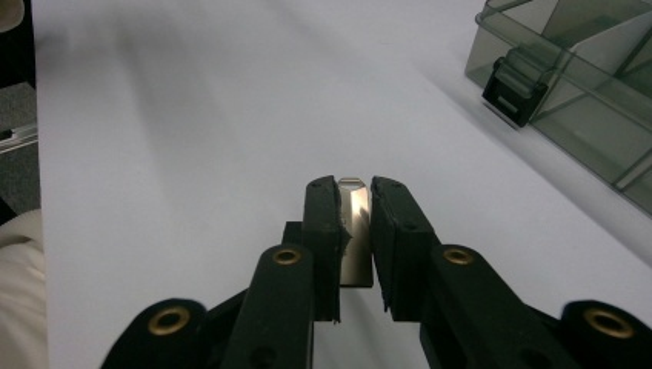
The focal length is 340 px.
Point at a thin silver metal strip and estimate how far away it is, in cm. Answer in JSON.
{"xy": [354, 231], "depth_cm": 9.2}
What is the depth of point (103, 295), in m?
0.13
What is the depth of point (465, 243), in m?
0.13
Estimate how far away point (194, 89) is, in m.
0.20
